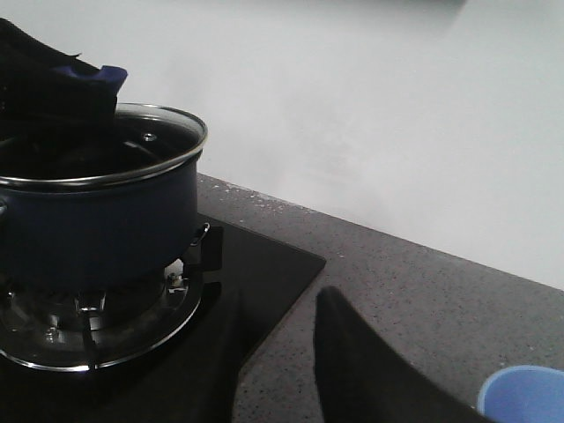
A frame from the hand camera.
camera-to-surface at [243, 285] distance (inches) ... 16
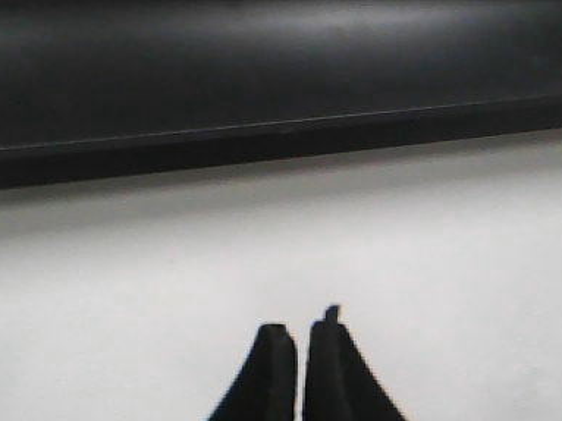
camera-to-surface at [352, 229] distance (inches) ... 19
